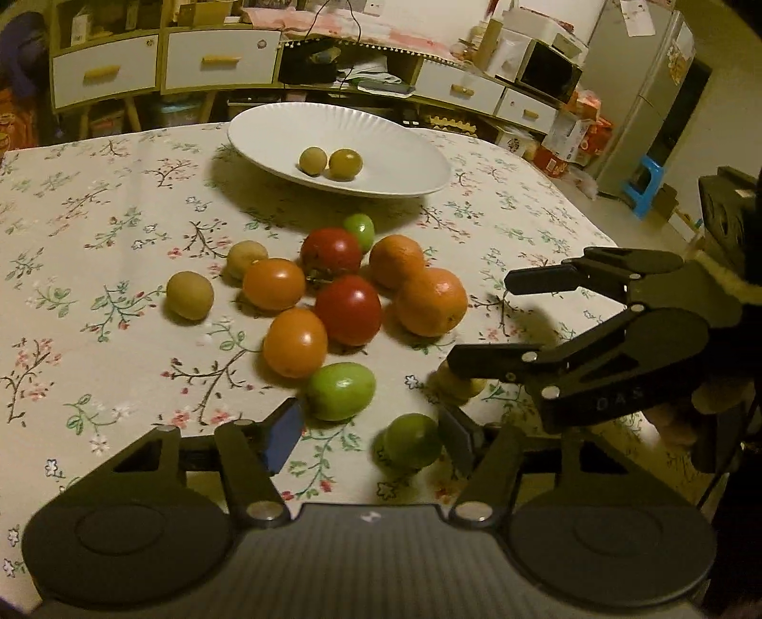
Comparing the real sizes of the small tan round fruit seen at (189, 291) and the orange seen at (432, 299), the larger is the orange.
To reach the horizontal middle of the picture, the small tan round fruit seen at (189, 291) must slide right.
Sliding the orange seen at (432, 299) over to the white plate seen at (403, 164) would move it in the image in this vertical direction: up.
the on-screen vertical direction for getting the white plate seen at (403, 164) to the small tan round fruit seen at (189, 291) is down
